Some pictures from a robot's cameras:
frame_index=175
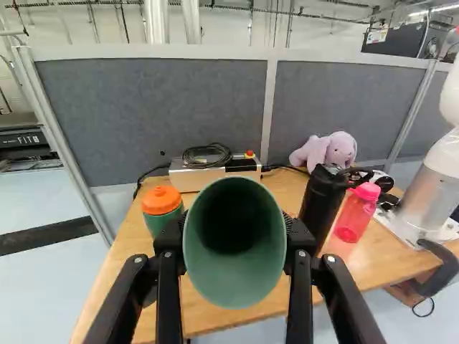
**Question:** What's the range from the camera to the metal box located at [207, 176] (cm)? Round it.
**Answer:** 65 cm.

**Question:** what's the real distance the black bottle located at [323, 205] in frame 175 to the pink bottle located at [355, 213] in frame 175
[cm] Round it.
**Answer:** 18 cm.

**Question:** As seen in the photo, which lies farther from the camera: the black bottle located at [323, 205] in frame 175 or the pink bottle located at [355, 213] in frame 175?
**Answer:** The pink bottle.

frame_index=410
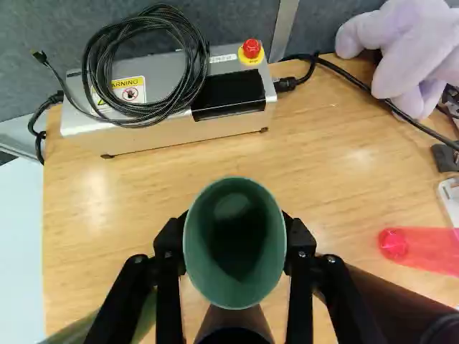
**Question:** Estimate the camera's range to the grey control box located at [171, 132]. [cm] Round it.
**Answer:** 32 cm.

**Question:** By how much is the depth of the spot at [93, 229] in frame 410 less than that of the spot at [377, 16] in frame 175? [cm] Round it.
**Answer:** 477 cm.

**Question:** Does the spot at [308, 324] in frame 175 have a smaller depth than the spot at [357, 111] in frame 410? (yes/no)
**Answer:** Yes.

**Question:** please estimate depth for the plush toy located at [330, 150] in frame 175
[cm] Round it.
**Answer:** 69 cm.

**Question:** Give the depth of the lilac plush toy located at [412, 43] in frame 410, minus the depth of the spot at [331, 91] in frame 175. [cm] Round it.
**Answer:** -53 cm.

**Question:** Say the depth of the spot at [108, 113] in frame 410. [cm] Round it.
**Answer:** 27 cm.

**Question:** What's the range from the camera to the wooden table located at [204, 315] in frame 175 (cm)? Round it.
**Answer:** 33 cm.

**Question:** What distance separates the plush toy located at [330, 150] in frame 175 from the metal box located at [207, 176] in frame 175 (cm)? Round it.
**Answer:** 50 cm.

